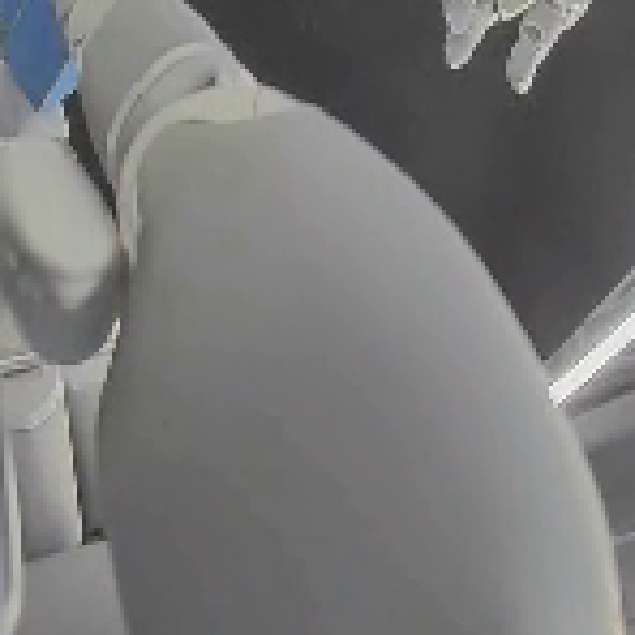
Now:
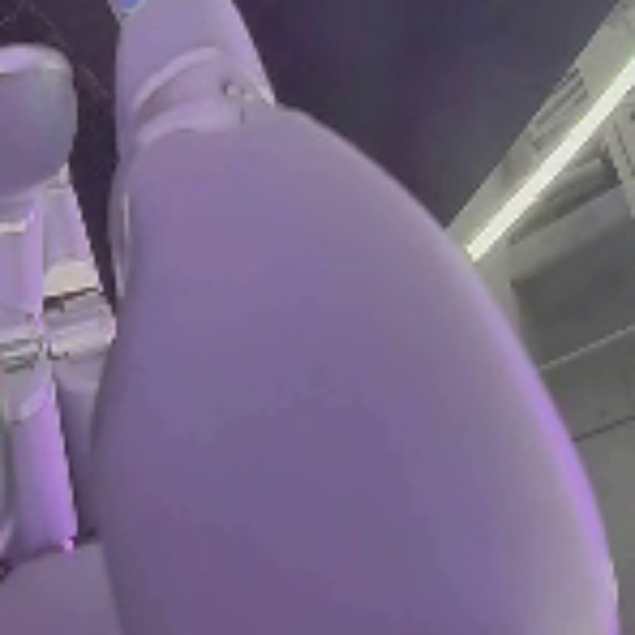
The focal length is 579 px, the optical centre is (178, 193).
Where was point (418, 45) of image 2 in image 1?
[495, 228]
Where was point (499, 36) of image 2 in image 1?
[571, 230]
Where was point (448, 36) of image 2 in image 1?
[523, 224]
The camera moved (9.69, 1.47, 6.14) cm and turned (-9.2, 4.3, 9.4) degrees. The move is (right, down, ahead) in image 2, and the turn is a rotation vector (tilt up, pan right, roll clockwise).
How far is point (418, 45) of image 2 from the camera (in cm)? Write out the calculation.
Match in image 1: (495, 228)
Lens distortion: too large to triangulate
Depth by eye ≈ 121.9 cm
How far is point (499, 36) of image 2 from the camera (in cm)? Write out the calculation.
Match in image 1: (571, 230)
Lens distortion: too large to triangulate
Depth by eye ≈ 120.5 cm
